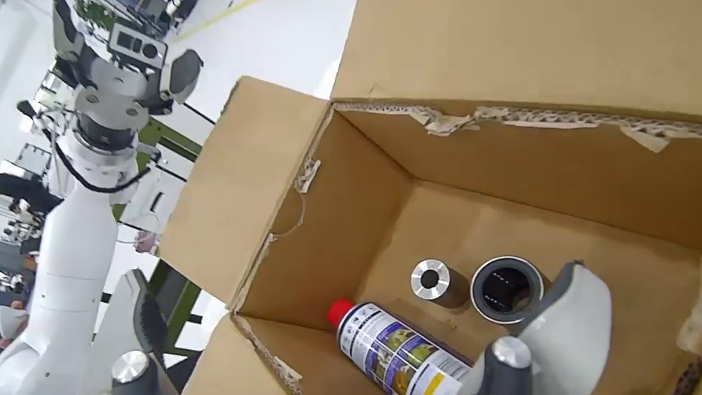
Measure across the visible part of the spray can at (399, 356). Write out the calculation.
Actual span ≈ 5.8 cm
Opposite edges: (378, 383), (419, 333)
Span in pixels = √((419 − 378)² + (383 − 333)²) = 65 px
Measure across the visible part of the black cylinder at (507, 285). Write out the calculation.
Actual span ≈ 5.5 cm
Opposite edges: (485, 318), (525, 260)
Span in pixels = √((525 − 485)² + (318 − 260)²) = 70 px
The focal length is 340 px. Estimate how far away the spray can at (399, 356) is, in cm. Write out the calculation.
Distance from the camera = focal length × actual span / span in pixels = 340 × 5.8 / 65 = 30.3 cm
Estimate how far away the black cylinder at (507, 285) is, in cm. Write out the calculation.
Distance from the camera = focal length × actual span / span in pixels = 340 × 5.5 / 70 = 26.7 cm
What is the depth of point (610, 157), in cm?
18.0
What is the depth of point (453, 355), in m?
0.287
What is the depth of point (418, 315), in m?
0.368
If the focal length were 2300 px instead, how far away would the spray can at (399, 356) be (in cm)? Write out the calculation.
Distance from the camera = focal length × actual span / span in pixels = 2300 × 5.8 / 65 = 205.2 cm
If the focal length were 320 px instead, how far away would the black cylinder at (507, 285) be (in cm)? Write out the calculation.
Distance from the camera = focal length × actual span / span in pixels = 320 × 5.5 / 70 = 25.1 cm
